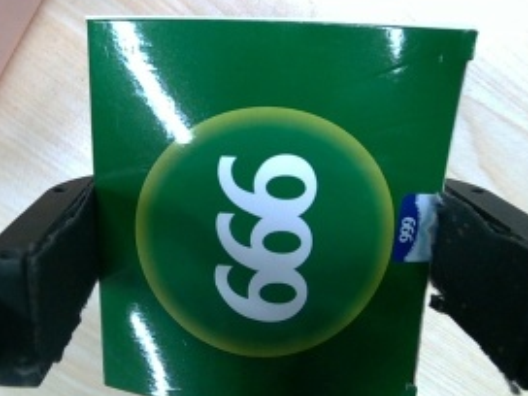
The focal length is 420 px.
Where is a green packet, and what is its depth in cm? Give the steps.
Pixel: (272, 123)
Edges: (98, 211), (412, 211)
Size in pixels = 412 − 98 = 314 px
Physical size ≈ 6.4 cm
Depth = focal length × physical size / size in pixels = 420 × 6.4 / 314 = 8.6 cm
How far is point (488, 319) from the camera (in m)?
0.07
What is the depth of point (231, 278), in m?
0.09
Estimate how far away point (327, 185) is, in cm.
8.2
